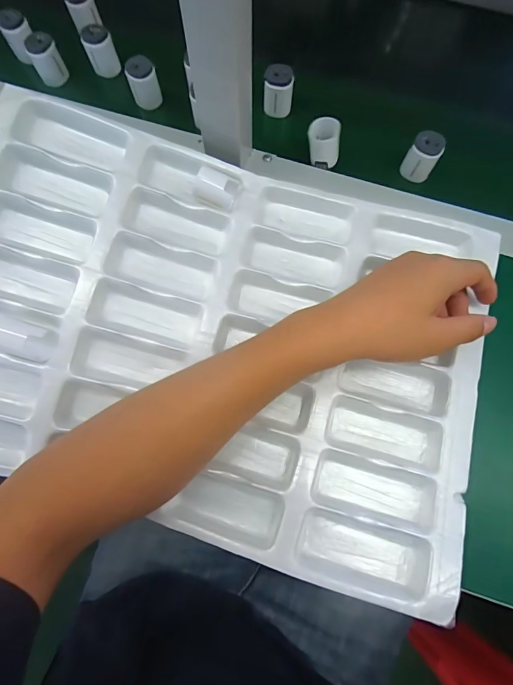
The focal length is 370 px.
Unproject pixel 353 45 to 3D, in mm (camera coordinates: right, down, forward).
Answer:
(221, -677, 836)

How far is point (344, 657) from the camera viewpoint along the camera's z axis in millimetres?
366

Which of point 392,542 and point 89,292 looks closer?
point 392,542

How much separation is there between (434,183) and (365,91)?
0.931 ft

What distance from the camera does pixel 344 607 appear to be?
0.382 m

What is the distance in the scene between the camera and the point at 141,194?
1.064 ft

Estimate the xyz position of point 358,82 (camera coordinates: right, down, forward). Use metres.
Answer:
(0.246, -0.627, 0.886)

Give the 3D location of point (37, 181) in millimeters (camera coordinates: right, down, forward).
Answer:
(-196, -143, 327)

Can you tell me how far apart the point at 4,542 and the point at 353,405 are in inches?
10.33

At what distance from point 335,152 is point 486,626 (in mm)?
882

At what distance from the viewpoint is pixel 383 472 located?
301 mm

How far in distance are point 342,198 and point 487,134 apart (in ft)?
2.400

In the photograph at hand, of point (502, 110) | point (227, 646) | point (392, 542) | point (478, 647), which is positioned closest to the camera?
point (392, 542)

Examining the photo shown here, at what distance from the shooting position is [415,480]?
0.965ft

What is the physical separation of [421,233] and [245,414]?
9.47 inches

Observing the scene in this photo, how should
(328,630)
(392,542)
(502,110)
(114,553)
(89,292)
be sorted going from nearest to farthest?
1. (392,542)
2. (89,292)
3. (328,630)
4. (114,553)
5. (502,110)

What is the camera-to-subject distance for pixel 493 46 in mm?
741

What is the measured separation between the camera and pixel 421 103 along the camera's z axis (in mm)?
869

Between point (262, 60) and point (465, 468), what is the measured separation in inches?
38.62

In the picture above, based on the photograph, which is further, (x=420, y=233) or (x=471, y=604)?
(x=471, y=604)

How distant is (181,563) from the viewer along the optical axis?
422 millimetres

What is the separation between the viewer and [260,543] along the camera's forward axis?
0.892 ft

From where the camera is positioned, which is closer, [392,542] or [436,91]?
[392,542]
